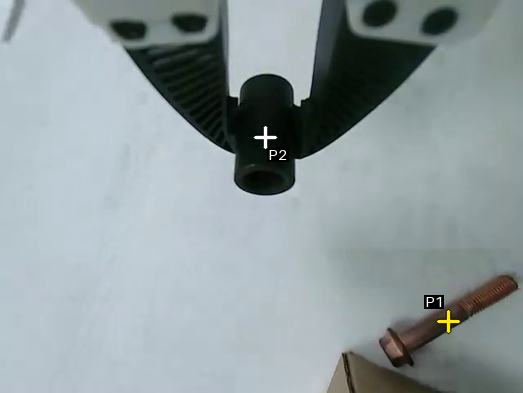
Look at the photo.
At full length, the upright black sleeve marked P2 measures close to 4.3 centimetres.
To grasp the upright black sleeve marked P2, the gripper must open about 2.2 centimetres.
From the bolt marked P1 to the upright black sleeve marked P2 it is 14.8 centimetres.
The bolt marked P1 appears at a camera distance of 19.2 centimetres.
